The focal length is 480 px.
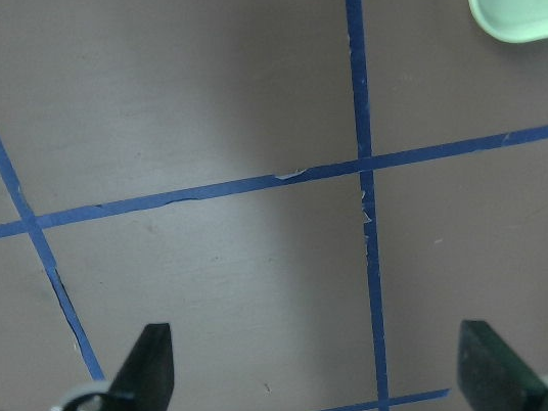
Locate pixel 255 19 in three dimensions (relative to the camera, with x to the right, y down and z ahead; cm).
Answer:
(-1.1, -11.3, 29.3)

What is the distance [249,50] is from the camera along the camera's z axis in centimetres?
30.0

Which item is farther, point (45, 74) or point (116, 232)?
point (116, 232)

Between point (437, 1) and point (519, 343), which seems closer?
point (437, 1)

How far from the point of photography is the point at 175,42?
0.969 feet

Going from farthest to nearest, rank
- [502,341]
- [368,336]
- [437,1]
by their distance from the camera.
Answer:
[368,336] → [437,1] → [502,341]

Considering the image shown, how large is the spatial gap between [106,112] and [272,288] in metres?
0.18

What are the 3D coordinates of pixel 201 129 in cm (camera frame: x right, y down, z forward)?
(-4.8, -5.0, 31.9)

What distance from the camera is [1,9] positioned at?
0.925 feet

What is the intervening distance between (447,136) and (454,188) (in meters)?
0.04

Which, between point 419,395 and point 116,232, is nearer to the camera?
point 116,232

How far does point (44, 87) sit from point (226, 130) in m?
0.12

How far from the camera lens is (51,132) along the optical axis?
0.31 m

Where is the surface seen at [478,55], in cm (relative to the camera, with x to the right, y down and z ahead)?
(13.3, -9.7, 30.9)

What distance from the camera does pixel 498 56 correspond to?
310mm

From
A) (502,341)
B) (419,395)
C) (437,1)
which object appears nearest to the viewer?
(502,341)

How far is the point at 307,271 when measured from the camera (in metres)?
0.37

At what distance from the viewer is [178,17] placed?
0.29 meters

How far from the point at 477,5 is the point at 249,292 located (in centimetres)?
25.2

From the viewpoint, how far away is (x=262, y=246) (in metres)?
0.36

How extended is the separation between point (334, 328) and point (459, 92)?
0.21m

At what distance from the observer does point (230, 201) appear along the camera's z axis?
1.120ft

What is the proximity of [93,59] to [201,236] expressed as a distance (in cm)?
13.8
